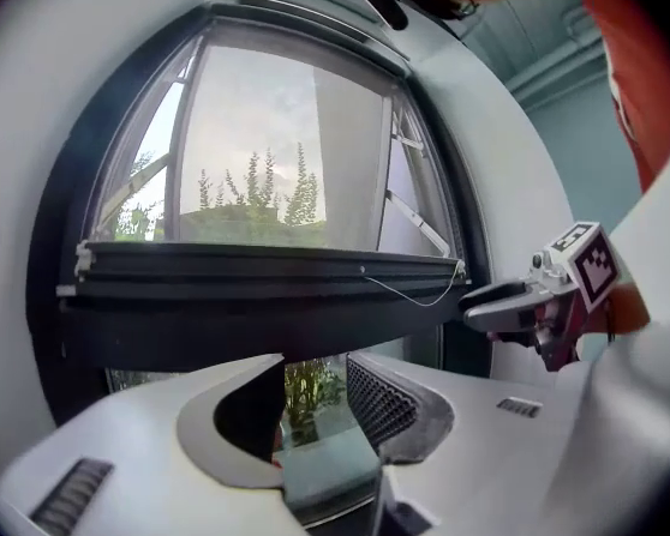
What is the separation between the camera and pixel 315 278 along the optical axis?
0.207 metres

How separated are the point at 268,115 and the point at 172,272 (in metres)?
0.530

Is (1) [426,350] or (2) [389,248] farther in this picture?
(2) [389,248]

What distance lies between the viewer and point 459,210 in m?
0.424

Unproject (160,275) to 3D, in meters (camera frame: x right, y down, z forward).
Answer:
(-0.166, 0.008, 0.131)

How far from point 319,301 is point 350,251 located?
0.075 metres

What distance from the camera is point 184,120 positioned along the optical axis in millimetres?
301

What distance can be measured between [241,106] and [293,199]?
32.2 centimetres

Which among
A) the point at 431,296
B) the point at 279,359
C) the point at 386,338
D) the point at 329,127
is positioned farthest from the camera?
the point at 329,127

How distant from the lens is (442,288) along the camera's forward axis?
334 millimetres

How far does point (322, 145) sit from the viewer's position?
51.7cm

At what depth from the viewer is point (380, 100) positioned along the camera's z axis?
565 mm

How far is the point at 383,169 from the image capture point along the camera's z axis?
0.611 meters

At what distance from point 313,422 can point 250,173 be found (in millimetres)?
753

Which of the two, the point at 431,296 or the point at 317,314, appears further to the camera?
the point at 431,296

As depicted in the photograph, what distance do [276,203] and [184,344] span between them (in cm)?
45.7

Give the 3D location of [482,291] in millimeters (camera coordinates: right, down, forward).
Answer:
(198, 33, 212)

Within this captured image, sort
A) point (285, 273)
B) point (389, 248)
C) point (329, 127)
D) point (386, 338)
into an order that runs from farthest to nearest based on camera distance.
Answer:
point (389, 248), point (329, 127), point (386, 338), point (285, 273)

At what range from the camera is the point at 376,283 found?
249mm

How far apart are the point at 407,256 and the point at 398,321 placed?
10.7 cm

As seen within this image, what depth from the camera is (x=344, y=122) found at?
20.69 inches

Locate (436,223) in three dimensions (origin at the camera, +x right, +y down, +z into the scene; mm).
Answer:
(296, -127, 490)

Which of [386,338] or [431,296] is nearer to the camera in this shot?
[386,338]
